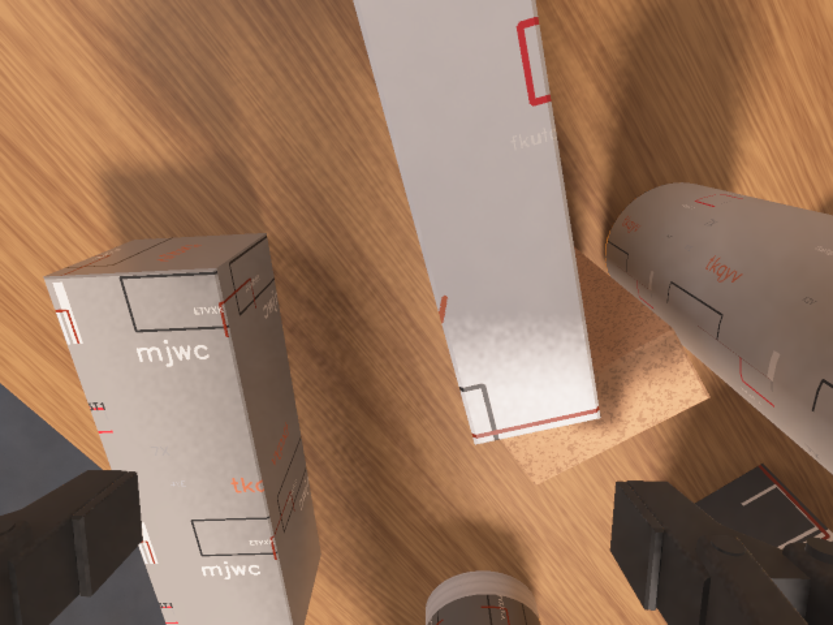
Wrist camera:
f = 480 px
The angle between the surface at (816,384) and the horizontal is 90°.
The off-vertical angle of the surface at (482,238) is 90°.
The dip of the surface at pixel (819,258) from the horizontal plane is 90°.
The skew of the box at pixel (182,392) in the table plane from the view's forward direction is 5°.
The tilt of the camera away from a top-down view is 22°.
